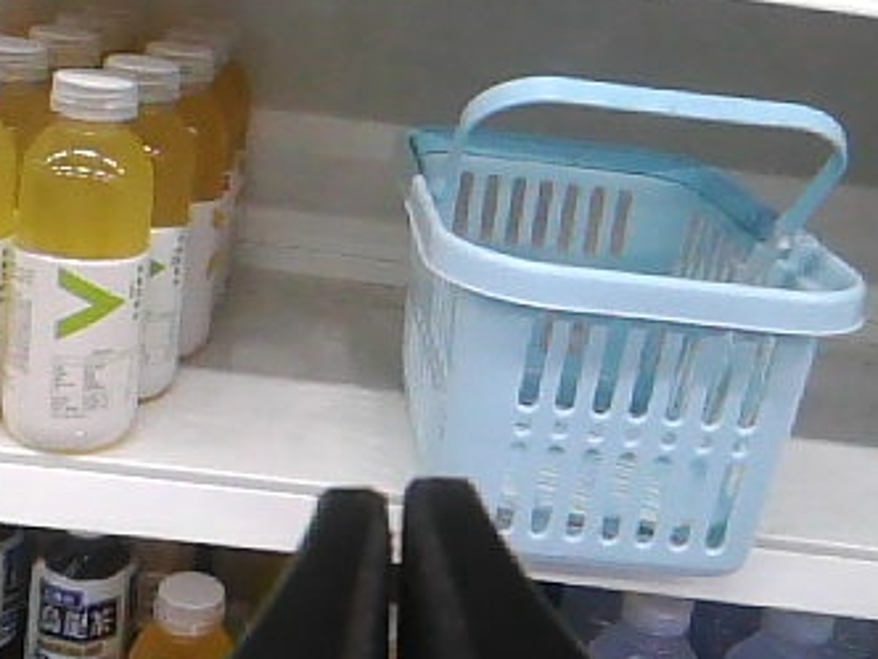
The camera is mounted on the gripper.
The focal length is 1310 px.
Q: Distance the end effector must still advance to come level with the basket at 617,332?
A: Around 0.402 m to go.
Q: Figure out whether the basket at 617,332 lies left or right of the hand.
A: My answer: right.
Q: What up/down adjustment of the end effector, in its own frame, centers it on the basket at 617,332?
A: Move 0.167 m down.
